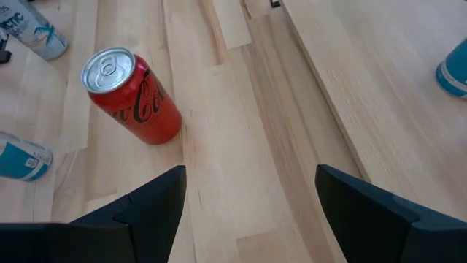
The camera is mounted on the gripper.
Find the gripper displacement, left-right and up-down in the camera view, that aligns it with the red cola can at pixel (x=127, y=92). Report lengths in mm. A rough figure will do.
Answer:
Just 108 mm left and 14 mm up.
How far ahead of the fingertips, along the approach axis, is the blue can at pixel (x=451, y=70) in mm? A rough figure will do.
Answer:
Around 139 mm to go.
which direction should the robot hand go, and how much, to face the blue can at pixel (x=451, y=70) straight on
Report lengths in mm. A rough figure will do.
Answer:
202 mm right and 32 mm up, then it's aligned.
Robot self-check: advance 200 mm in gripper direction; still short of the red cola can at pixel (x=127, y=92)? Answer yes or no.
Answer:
no
